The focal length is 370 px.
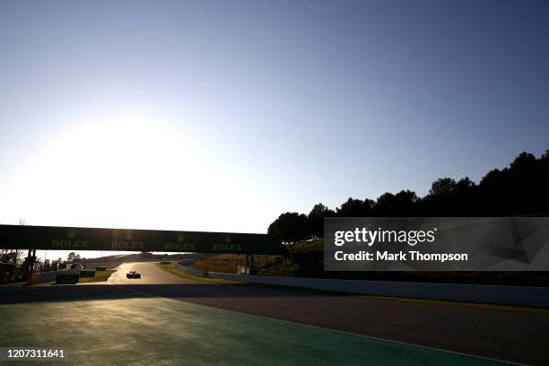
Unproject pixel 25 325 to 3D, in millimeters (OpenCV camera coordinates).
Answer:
(-8412, 4805, 12500)

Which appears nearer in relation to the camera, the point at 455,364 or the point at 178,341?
the point at 455,364

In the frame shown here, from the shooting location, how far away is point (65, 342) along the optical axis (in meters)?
9.80

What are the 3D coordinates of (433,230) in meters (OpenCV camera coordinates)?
(26.12, 7.73, 60.69)

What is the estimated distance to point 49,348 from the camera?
910cm

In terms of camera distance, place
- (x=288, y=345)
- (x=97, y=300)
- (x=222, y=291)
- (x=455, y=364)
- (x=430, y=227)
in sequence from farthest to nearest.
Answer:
(x=430, y=227) > (x=222, y=291) > (x=97, y=300) > (x=288, y=345) > (x=455, y=364)

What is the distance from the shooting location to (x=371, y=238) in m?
68.6

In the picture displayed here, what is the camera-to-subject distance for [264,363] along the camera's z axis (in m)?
7.97

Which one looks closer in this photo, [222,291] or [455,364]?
[455,364]

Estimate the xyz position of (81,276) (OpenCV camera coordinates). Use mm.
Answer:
(-35929, 17422, 68750)

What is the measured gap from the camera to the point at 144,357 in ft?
27.4

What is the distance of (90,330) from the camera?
11508 millimetres

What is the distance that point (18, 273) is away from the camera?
55.1 m

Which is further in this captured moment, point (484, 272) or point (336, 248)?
point (336, 248)

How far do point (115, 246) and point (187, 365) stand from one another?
153ft

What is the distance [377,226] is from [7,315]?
70872 millimetres

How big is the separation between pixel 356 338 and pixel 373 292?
18973mm

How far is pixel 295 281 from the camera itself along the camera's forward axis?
131 ft

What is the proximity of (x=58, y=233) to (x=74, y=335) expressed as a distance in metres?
43.0

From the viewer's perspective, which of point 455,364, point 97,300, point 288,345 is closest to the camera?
point 455,364

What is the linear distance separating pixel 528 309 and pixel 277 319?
13.3 m

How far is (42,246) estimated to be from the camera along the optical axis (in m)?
46.2

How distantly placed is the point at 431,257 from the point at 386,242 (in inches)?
561
